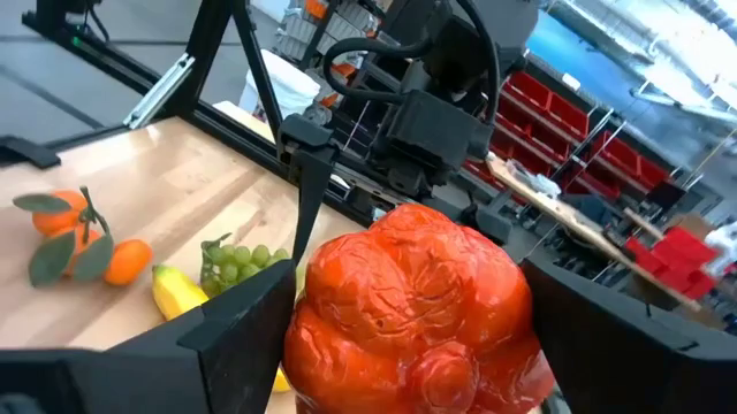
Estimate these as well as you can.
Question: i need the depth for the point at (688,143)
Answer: 428.1 centimetres

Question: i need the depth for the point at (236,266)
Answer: 36.9 centimetres

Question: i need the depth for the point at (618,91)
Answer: 435.2 centimetres

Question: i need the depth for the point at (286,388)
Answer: 33.7 centimetres

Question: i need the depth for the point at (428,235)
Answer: 9.3 centimetres

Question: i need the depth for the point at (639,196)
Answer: 424.8 centimetres

